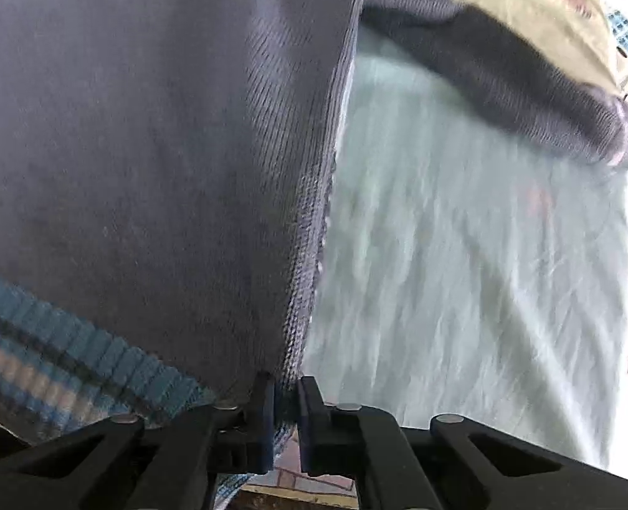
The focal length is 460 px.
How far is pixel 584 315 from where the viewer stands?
22.0 centimetres

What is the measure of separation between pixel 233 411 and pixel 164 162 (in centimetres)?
13.9

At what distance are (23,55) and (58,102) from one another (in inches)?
2.06

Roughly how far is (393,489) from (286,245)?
0.352 ft

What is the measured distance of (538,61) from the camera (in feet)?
0.78

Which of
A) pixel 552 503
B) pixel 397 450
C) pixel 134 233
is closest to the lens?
pixel 552 503

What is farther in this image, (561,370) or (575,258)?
(575,258)

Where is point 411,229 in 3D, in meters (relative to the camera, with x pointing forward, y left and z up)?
(0.218, -0.046, 0.012)

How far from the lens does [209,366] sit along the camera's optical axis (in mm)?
155

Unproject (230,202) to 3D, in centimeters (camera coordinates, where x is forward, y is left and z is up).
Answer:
(18.5, 3.4, 2.2)

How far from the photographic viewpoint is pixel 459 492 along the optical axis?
71mm

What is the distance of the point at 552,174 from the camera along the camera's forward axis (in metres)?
0.25

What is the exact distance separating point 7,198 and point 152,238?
0.08 m

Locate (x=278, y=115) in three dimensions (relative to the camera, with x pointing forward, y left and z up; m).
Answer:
(0.201, 0.015, 0.062)

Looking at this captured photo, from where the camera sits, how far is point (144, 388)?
0.15 meters

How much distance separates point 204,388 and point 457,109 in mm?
206

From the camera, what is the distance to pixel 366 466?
0.247 ft

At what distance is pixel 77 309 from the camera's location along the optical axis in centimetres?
15.6

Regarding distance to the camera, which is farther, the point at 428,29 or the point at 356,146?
the point at 428,29

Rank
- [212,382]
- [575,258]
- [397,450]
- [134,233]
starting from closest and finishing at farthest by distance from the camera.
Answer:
[397,450] → [212,382] → [134,233] → [575,258]

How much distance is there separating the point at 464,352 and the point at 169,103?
182mm

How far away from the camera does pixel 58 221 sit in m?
0.18
